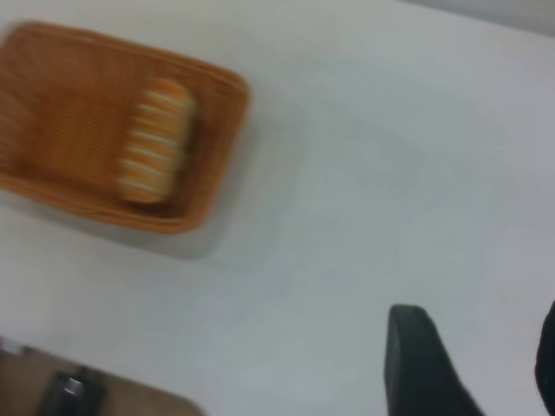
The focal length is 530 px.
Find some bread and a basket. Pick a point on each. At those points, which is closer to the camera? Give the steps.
Bread: at (156, 139), depth ≈ 58.2 cm
Basket: at (61, 113), depth ≈ 66.5 cm
Compare the depths: 58.2 < 66.5
Answer: bread
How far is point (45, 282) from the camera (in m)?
0.60
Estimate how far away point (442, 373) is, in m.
0.09
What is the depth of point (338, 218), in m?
0.62
